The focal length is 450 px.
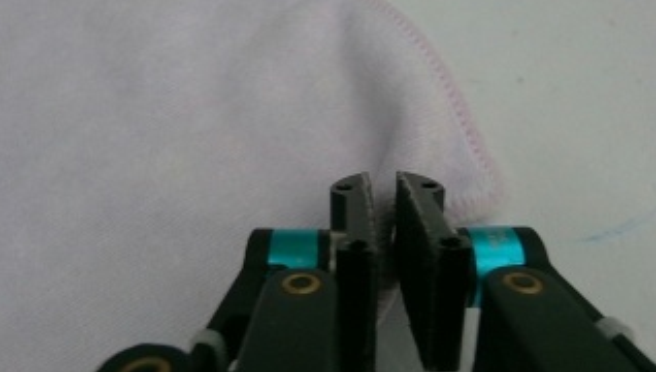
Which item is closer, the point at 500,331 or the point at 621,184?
the point at 500,331

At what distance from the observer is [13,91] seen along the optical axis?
0.142 metres

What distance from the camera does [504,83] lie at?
5.22 inches

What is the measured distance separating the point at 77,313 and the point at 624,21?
178 mm

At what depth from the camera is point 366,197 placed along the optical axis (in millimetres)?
89

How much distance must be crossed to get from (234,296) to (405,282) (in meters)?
0.035

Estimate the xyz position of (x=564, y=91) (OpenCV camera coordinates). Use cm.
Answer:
(6.9, -2.7, 13.0)

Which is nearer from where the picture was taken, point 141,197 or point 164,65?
point 141,197

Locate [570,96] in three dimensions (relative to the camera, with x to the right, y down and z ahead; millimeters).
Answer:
(71, -26, 129)

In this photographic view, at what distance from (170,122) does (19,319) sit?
6.3 cm

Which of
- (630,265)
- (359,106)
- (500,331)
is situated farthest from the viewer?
(359,106)

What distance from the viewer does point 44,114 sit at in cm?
13.7

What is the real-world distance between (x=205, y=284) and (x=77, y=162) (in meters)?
0.055

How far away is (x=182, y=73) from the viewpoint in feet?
0.464

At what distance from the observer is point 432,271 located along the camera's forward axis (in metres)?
0.074

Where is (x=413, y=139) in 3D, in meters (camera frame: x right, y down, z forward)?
(0.020, -0.011, 0.104)

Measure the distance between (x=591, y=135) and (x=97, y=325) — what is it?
13.7 cm

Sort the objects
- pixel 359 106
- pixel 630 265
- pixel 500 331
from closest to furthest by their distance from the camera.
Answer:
1. pixel 500 331
2. pixel 630 265
3. pixel 359 106

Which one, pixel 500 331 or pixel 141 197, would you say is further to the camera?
pixel 141 197

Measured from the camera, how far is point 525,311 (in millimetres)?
62

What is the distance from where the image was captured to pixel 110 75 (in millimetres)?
143

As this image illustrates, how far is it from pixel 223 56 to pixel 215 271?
0.070 metres

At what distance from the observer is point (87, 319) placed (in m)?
0.108
